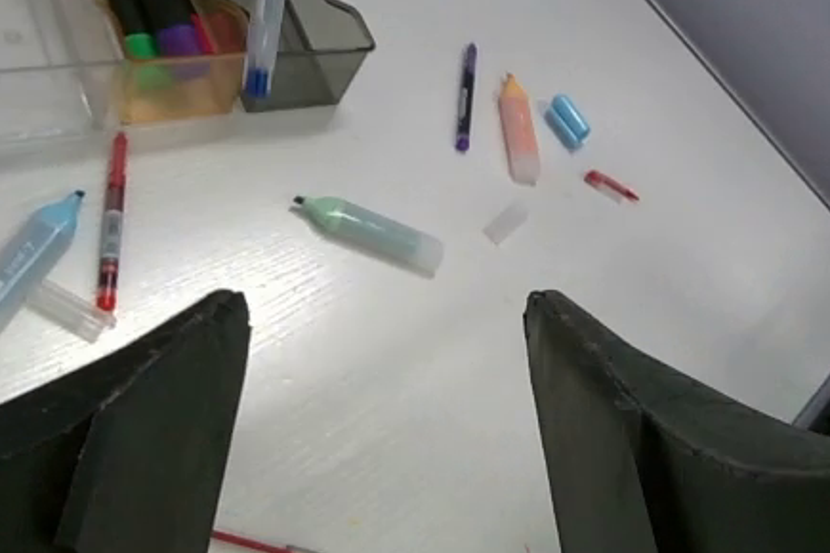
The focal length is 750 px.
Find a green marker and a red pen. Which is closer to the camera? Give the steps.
Green marker: pixel (355, 225), depth ≈ 47.5 cm
Red pen: pixel (113, 206), depth ≈ 41.8 cm
Compare the depths: 41.8 < 47.5
Closer to the camera: red pen
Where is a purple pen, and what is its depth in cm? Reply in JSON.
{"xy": [470, 50], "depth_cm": 62.4}
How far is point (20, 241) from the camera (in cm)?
38.3
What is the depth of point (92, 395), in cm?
9.0
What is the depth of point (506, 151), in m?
0.584
